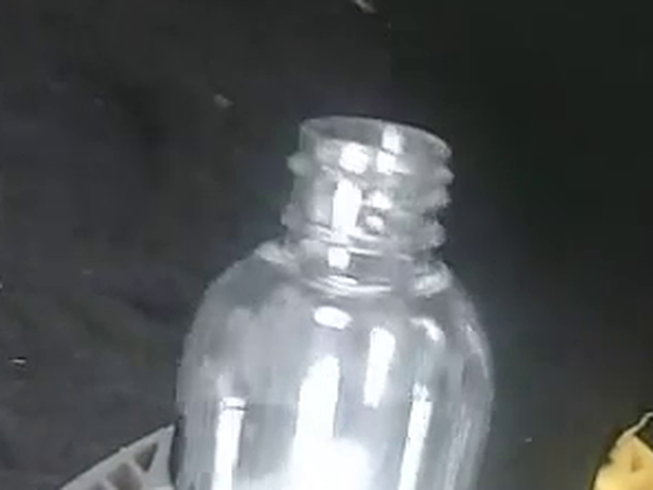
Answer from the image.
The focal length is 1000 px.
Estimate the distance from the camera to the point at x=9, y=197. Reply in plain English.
The point at x=9, y=197 has a depth from the camera of 159 millimeters.
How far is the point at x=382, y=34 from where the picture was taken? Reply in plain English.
By my estimate, the point at x=382, y=34 is 149 millimeters from the camera.
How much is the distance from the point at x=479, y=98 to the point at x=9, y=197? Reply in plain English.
Between the point at x=479, y=98 and the point at x=9, y=197, the distance is 75 millimeters.
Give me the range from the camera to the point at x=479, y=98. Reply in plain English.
From the lens, the point at x=479, y=98 is about 151 millimeters away.
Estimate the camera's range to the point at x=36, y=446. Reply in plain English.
The distance between the lens and the point at x=36, y=446 is 172 millimeters.
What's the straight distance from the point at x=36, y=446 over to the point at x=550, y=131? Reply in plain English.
The point at x=36, y=446 and the point at x=550, y=131 sit about 101 millimeters from each other.
